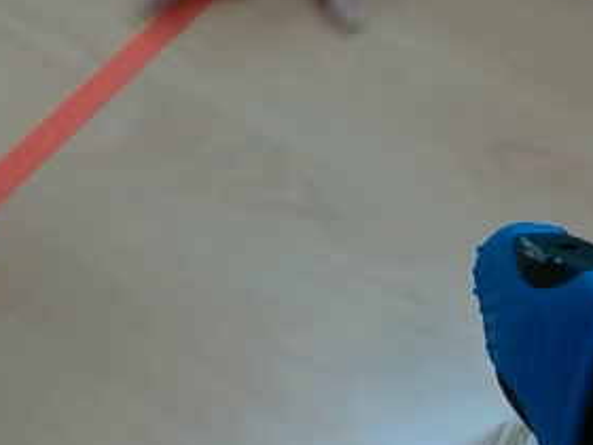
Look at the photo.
camera depth of the point at (x=223, y=140): 48.2cm
measured depth of the point at (x=278, y=3): 55.8cm
nearer item, the point at (x=327, y=26) vs the point at (x=117, y=259): the point at (x=117, y=259)
